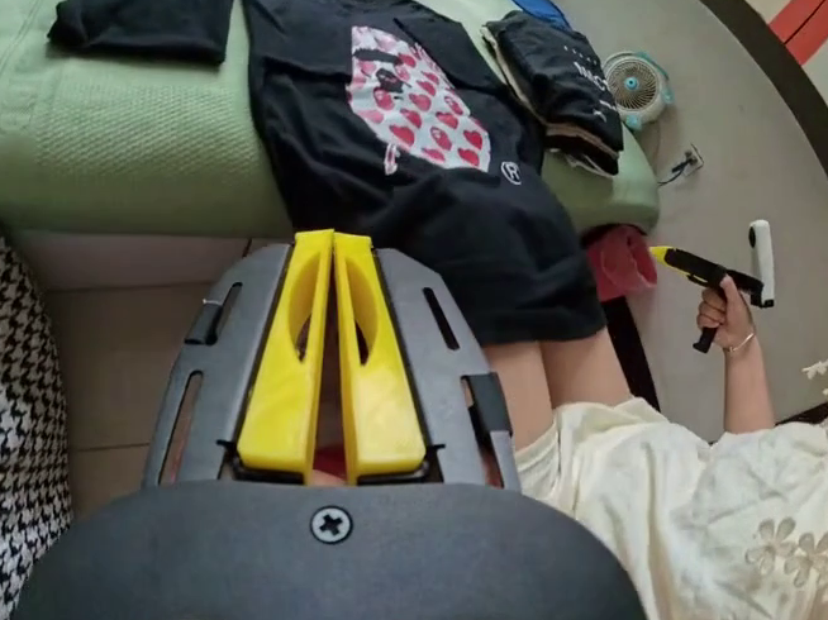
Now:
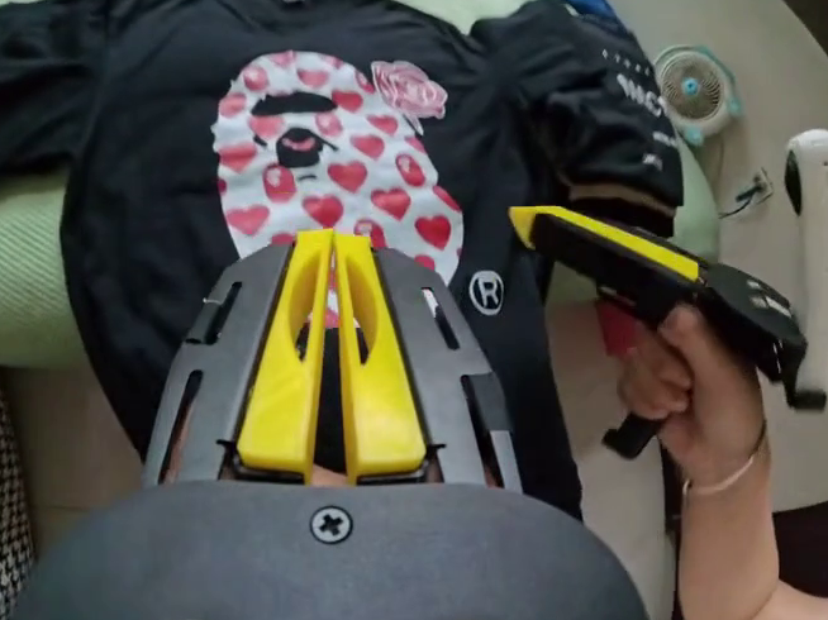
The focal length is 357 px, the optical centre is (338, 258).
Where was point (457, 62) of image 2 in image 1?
[470, 47]
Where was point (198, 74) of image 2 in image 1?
[311, 29]
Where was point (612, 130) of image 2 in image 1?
[571, 92]
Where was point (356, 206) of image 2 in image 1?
[428, 120]
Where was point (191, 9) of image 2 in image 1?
out of view
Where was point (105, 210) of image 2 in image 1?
[277, 93]
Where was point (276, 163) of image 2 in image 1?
[379, 87]
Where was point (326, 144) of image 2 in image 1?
[403, 82]
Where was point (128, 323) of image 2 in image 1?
[310, 159]
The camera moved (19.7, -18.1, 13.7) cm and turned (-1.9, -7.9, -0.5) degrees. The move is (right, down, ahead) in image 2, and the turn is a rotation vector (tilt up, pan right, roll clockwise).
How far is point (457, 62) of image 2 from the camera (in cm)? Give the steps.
In image 1: (470, 47)
Lens distortion: too large to triangulate
Estimated depth: about 49.8 cm
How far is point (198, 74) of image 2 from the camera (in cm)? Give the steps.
In image 1: (311, 29)
Lens distortion: too large to triangulate
Estimated depth: about 37.0 cm
